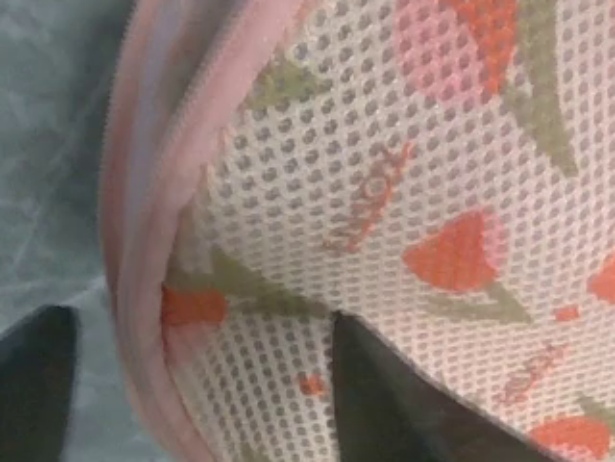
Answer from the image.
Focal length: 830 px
point (93, 291) depth (from camera)	8 in
point (410, 212) distance to camera	6 in
which nearer point (31, 218) or point (381, 372)	point (381, 372)
camera-to-point (521, 62) distance	5 in
